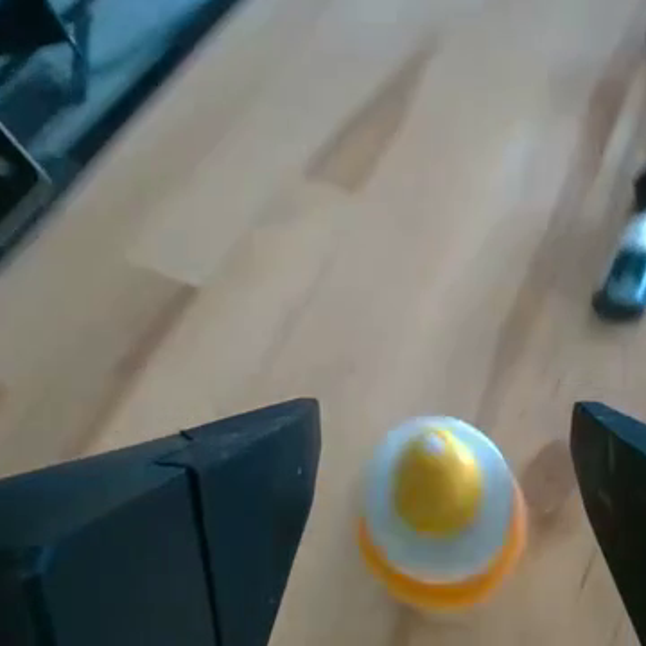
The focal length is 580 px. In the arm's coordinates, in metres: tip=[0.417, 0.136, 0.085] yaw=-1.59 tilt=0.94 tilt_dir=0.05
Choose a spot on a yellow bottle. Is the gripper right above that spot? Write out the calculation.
Yellow bottle: at (436, 496)
Spot straight below the gripper: (459, 536)
Gap right in the picture: about -0.004 m
Gap up in the picture: about -0.014 m, after correcting for the viewing angle (in raw pixels, the point is above the landing spot)
Picture right, in the arm's axes = (cos(yaw), sin(yaw)) = (cos(-1.59), sin(-1.59)) = (-0.019, -1.000)
Picture up, in the arm's axes = (-sin(yaw), cos(yaw)) = (1.000, -0.019)
Move = gap right * picture right + gap up * picture up = -0.004 * (-0.019, -1.000) + (-0.014) * (1.000, -0.019) = (-0.014, 0.004) m
Goal = tip + move = (0.417, 0.136) + (-0.014, 0.004) = (0.403, 0.140) m
Length of the move = sqrt((-0.014)^2 + 0.004^2) = 0.015 m
Lined up (within 0.02 m)? 0.015 < 0.02, so yes
